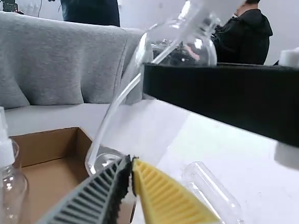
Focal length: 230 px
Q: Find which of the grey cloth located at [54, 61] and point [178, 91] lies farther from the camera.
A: The grey cloth located at [54, 61]
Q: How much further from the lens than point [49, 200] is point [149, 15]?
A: 2.495 meters
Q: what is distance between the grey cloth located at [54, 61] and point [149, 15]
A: 2.589 meters
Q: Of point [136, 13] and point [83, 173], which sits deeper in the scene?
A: Point [136, 13]
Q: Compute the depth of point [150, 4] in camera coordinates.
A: 2.744 meters
